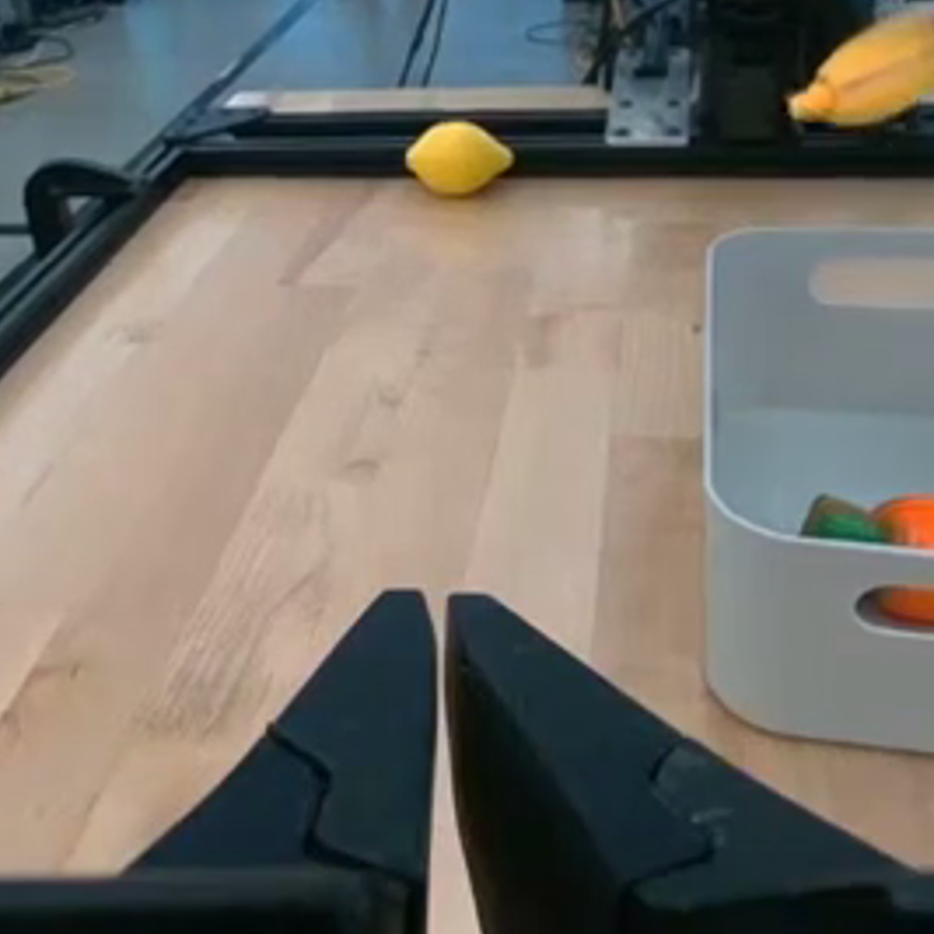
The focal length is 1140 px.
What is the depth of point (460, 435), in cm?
49.7
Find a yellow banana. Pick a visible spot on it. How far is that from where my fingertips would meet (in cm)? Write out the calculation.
Where the fingertips would meet: at (446, 654), depth ≈ 11.0 cm
Yellow banana: at (879, 71), depth ≈ 41.9 cm
Forward = object depth - fingertip depth = 41.9 - 11.0 = 30.9 cm
Right of the fingertips ≈ 19.0 cm
Down from the fingertips ≈ -16.2 cm
Distance = sqrt(forward^2 + right^2 + down^2) = sqrt(30.9^2 + 19.0^2 + (-16.2)^2) = 39.7 cm
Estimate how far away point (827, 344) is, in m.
0.46
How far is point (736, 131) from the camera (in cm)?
68.6
